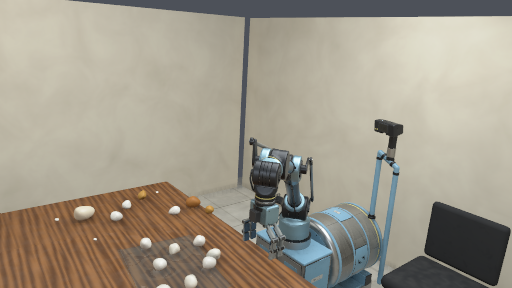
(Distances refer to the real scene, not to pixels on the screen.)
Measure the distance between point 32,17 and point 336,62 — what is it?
7.852 feet

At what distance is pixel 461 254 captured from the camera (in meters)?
2.101

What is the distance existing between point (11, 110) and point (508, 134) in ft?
11.293

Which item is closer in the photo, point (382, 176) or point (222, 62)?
point (382, 176)

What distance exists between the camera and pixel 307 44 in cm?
349.0

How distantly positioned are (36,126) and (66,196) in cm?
66.5

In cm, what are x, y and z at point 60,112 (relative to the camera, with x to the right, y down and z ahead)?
(-160.3, -25.8, 316.7)

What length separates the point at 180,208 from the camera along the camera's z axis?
7.215 feet

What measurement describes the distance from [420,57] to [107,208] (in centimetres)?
224.9

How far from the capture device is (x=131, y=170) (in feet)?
12.054

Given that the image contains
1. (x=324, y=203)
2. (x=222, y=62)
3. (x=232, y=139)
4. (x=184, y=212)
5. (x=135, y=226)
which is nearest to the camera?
(x=135, y=226)

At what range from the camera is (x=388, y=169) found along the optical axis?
2985 mm

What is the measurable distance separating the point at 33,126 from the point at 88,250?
179.1 centimetres

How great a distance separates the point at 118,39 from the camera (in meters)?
3.310

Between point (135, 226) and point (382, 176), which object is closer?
point (135, 226)

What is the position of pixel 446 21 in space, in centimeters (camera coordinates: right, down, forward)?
(123.8, -79.6, 250.9)

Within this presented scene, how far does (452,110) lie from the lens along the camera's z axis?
2.548 metres

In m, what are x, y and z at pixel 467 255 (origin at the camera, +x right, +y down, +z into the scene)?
(1.137, 0.599, 2.076)

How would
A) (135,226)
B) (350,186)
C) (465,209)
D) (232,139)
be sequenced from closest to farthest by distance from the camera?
(135,226)
(465,209)
(350,186)
(232,139)

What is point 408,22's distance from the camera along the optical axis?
271.3cm

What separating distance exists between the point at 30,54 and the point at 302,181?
2.544 metres

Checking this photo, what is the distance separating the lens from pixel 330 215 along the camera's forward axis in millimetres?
2327

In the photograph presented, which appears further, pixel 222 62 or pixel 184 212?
pixel 222 62
